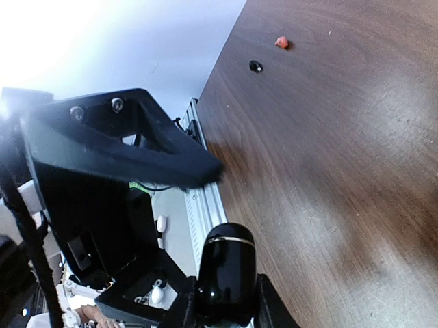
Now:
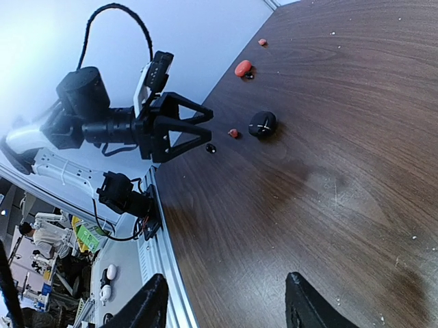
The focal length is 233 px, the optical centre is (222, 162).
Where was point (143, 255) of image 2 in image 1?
[190, 206]
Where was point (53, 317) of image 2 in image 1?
hidden
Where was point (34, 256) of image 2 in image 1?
hidden
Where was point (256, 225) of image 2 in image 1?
[330, 171]
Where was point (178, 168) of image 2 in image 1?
[220, 96]
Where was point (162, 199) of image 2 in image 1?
[206, 136]
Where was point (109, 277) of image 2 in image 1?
[159, 229]
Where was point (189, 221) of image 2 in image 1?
[238, 162]
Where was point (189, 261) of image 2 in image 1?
[240, 216]
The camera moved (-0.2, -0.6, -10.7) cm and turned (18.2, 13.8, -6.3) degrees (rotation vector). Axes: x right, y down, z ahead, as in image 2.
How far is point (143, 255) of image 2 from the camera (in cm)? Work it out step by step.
In image 1: (190, 206)
Lens distortion: too large to triangulate
Depth ≈ 51.5 cm
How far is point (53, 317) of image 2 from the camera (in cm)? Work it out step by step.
In image 1: hidden, so can't triangulate
Depth ≈ 187.4 cm
